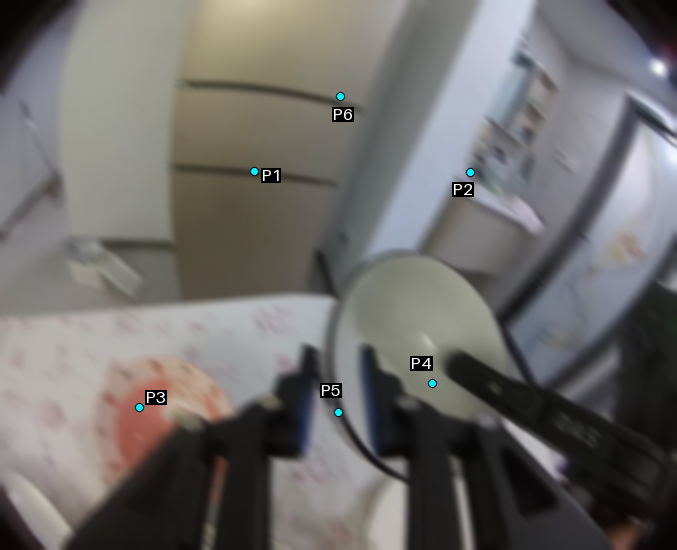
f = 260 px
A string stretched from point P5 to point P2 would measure 158.7 centimeters.
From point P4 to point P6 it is 68.9 centimeters.
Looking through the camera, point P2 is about 128.3 centimeters away.
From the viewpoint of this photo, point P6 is 55.1 centimeters away.
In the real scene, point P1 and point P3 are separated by 65.7 centimeters, point to point.
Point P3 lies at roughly 16.0 centimeters from the camera.
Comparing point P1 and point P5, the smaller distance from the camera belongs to point P5.
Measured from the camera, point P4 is 15.0 centimeters away.
